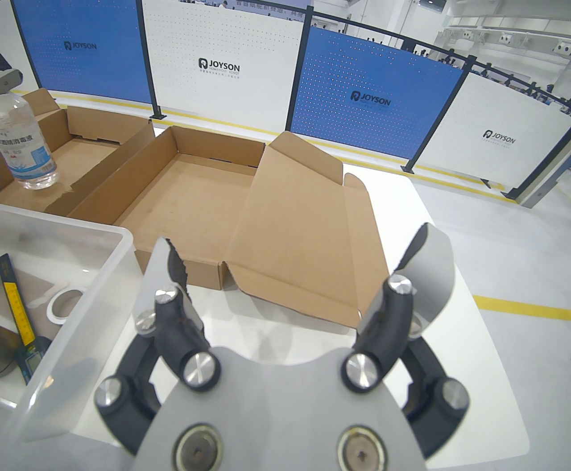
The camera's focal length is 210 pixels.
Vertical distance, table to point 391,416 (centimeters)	23
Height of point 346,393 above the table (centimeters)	22
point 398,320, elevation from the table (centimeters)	22
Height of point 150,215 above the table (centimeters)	0
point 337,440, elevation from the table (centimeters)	22
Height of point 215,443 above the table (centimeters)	22
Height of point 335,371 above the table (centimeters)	22
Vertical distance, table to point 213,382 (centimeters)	22
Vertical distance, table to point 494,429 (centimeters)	0
